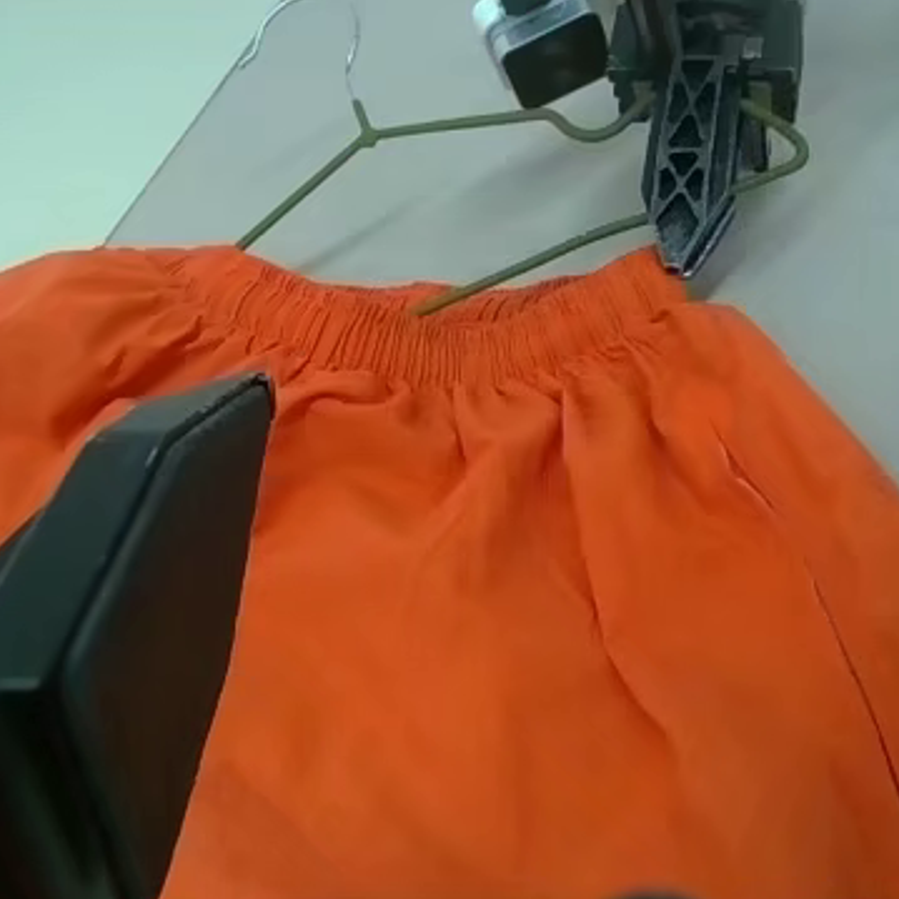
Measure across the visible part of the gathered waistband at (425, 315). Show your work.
Real span ≈ 16.3 cm
Opposite edges: (211, 315), (654, 315)
Span in pixels = 654 − 211 = 443 px
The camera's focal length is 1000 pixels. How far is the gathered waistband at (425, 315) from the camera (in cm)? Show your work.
Distance from the camera = focal length × real span / span in pixels = 1000 × 16.3 / 443 = 36.8 cm
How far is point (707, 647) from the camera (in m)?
0.262
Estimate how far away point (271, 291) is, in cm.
37.3
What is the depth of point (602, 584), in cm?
28.0
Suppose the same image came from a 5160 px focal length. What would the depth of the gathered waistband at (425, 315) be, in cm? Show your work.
Distance from the camera = focal length × real span / span in pixels = 5160 × 16.3 / 443 = 189.9 cm
